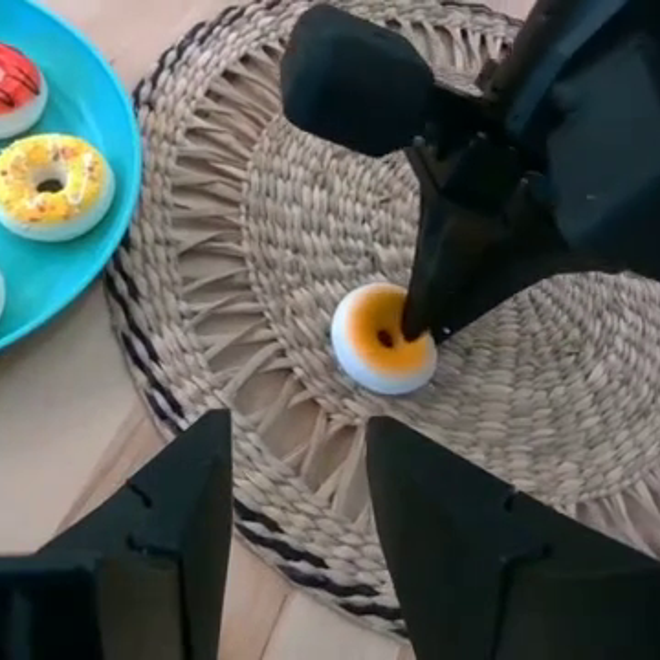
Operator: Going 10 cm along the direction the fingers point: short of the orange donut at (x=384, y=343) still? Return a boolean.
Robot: true
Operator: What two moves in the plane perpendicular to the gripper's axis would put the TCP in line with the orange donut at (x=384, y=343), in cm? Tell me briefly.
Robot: The gripper should go 4.2 cm right and 2.9 cm down.
